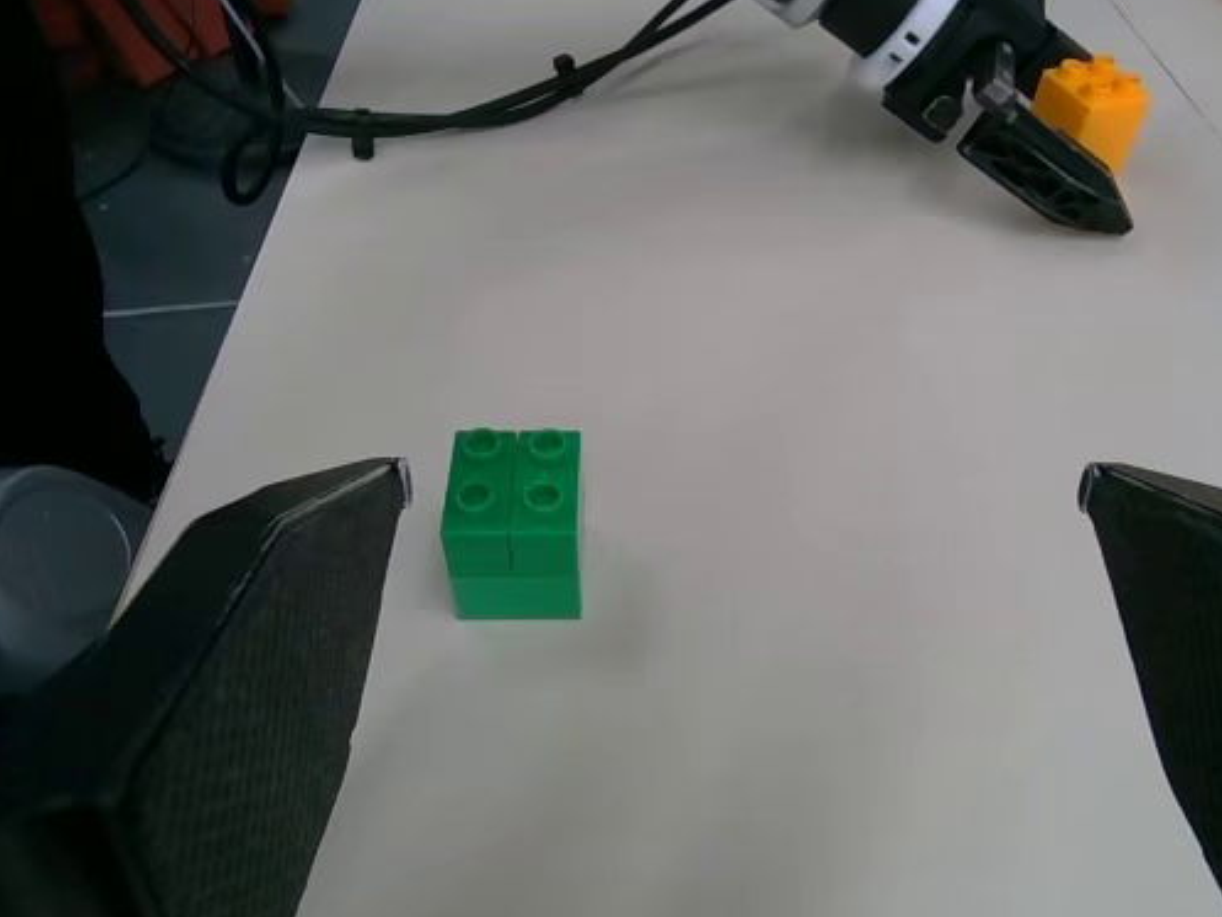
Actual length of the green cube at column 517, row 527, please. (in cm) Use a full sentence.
The actual length of the green cube at column 517, row 527 is close to 4.5 centimetres.
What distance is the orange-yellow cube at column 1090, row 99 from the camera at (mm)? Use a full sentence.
The distance from the camera to the orange-yellow cube at column 1090, row 99 is 357 millimetres.
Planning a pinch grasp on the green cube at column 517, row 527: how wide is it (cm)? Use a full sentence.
The real-world width of the green cube at column 517, row 527 is close to 2.9 centimetres.
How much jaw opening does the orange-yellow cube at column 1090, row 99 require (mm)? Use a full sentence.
The real-world width of the orange-yellow cube at column 1090, row 99 is close to 42 millimetres.
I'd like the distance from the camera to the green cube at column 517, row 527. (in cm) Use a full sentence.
The z-distance from the camera to the green cube at column 517, row 527 is 21.3 centimetres.
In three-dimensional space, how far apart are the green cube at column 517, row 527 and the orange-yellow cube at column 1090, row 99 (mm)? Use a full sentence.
From the green cube at column 517, row 527 to the orange-yellow cube at column 1090, row 99 it is 272 millimetres.
